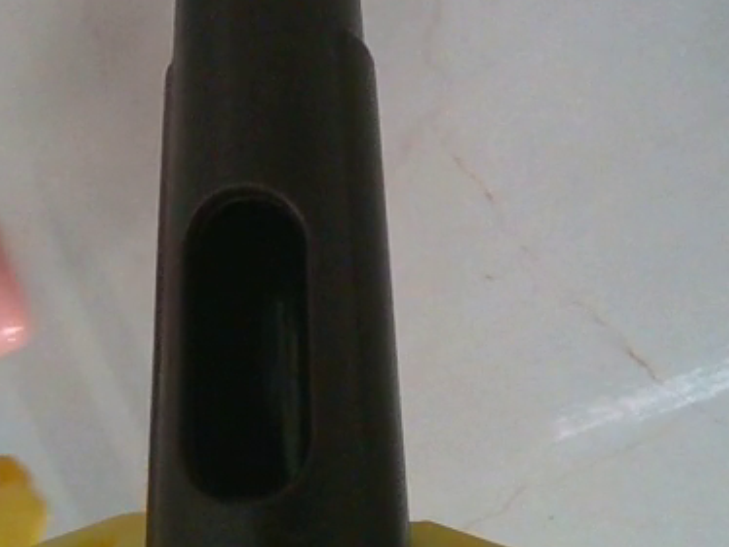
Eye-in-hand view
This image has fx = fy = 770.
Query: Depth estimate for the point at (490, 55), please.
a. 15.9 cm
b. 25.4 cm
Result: b. 25.4 cm
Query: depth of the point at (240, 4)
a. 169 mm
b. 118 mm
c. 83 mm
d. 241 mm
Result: c. 83 mm
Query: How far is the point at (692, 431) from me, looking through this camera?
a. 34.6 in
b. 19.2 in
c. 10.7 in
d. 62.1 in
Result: c. 10.7 in
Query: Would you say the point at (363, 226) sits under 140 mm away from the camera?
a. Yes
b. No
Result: a. Yes
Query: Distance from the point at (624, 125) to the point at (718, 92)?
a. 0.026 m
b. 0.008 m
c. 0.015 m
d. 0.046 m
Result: a. 0.026 m
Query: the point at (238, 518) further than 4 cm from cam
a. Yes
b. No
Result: a. Yes
